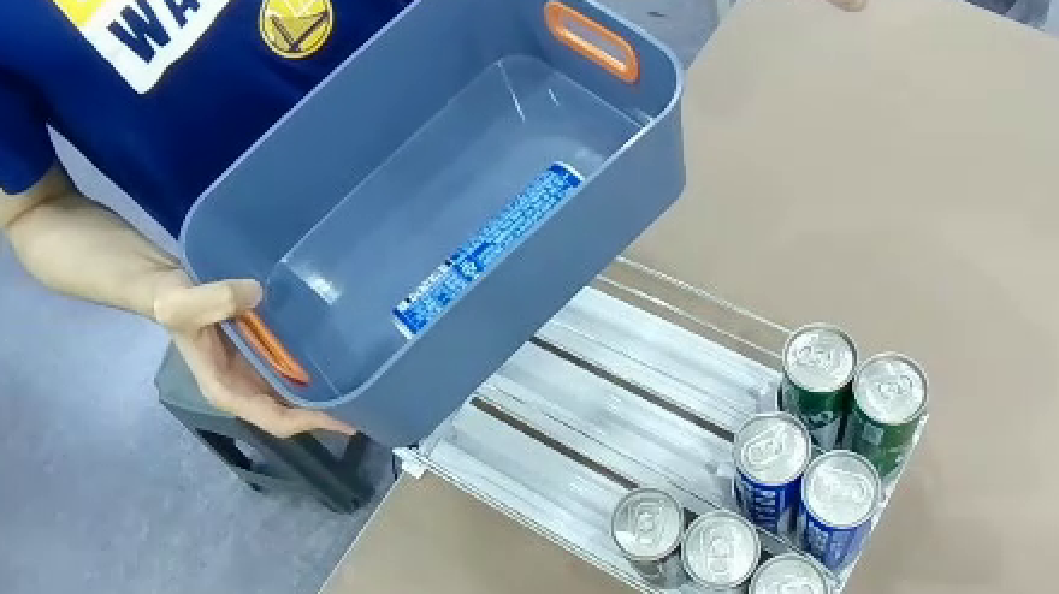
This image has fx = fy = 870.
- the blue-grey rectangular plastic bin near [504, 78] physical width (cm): 30
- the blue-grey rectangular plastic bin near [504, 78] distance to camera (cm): 59
